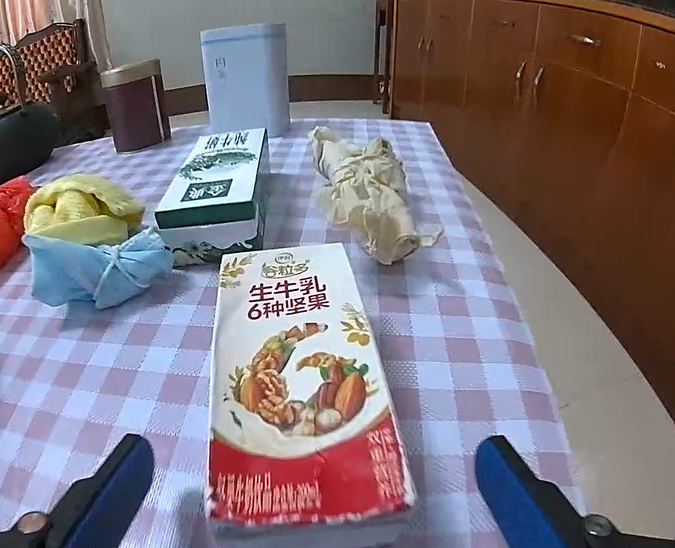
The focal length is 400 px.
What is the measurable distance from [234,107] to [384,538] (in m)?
0.400

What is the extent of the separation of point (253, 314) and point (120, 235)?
0.131 meters

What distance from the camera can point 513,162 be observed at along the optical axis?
1.164 meters

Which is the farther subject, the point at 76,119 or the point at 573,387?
the point at 76,119

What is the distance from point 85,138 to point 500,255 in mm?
2191

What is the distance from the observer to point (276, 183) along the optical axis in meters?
0.298

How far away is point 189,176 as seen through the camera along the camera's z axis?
0.731 ft

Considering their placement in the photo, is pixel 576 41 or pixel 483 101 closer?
pixel 576 41

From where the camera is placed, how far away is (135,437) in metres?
0.094

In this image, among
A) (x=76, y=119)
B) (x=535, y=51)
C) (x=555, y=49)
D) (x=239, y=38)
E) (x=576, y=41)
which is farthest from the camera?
(x=76, y=119)

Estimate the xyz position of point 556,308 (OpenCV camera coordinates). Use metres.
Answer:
(0.544, 0.071, 0.887)

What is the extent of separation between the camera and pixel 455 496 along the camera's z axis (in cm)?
11.0

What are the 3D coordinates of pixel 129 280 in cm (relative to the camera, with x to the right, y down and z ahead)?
(-10.1, 0.1, 17.8)

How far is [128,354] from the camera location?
158 millimetres

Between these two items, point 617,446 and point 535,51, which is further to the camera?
point 535,51

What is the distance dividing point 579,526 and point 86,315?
22.0 centimetres

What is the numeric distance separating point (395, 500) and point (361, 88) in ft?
9.034

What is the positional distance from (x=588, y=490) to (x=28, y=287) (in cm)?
78.9

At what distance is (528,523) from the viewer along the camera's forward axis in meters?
0.071

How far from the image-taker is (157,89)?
382 millimetres

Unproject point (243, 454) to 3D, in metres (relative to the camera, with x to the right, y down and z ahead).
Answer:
(-0.023, 0.045, 0.090)

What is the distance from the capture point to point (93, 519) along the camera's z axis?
0.204 feet

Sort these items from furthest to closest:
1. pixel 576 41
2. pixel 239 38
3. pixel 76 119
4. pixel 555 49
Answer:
pixel 76 119 → pixel 555 49 → pixel 576 41 → pixel 239 38
